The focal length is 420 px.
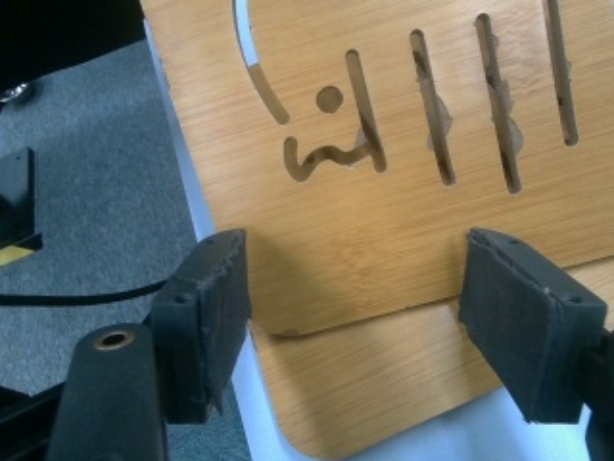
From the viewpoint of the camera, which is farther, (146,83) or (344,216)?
(146,83)

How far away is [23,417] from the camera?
6.7cm

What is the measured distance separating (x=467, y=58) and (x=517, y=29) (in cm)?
1.2

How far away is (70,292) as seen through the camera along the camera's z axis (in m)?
0.943

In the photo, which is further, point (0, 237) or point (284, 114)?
point (0, 237)

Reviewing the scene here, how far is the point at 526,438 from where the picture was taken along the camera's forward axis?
9.7cm

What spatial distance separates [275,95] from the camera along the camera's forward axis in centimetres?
9.3

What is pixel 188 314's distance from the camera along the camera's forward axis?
0.064m

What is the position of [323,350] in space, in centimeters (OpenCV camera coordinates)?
(0.4, 3.2, 11.0)

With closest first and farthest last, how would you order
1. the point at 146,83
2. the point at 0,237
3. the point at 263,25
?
the point at 263,25, the point at 0,237, the point at 146,83

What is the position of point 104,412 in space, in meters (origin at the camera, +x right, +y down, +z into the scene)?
(-0.025, 0.022, 0.051)

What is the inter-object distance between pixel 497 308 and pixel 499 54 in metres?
0.055

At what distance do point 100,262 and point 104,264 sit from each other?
0.039ft

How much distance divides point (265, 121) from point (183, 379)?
0.056 meters

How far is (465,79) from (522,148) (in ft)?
0.066

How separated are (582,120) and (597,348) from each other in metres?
0.054

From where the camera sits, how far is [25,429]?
67 millimetres

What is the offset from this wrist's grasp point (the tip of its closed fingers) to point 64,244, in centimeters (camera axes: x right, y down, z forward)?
(-59.3, 2.8, 89.9)

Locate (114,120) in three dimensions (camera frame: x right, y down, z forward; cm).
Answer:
(-53.9, -30.9, 117.8)

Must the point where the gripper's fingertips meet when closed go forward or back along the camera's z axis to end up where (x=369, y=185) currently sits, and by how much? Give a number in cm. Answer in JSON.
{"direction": "back", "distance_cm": 1.8}

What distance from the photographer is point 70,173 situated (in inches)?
44.03

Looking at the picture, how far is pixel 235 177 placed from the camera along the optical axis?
0.095m

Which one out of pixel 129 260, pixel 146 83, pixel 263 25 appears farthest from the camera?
pixel 146 83

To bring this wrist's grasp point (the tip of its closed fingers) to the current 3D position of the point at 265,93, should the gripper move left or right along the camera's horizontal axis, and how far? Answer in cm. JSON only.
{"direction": "left", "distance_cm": 2.1}

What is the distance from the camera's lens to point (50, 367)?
2.827ft

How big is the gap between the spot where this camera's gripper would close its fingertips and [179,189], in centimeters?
95.6
